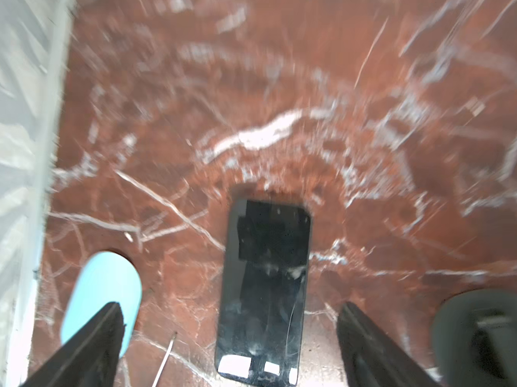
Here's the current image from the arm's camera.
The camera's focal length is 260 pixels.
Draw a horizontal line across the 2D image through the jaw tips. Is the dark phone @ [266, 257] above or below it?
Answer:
Above.
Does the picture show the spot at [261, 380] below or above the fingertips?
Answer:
Below.
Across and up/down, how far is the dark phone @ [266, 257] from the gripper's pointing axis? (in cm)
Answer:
3.2 cm to the right, 7.6 cm down.
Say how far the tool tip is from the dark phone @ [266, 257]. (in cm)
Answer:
13.4 cm.
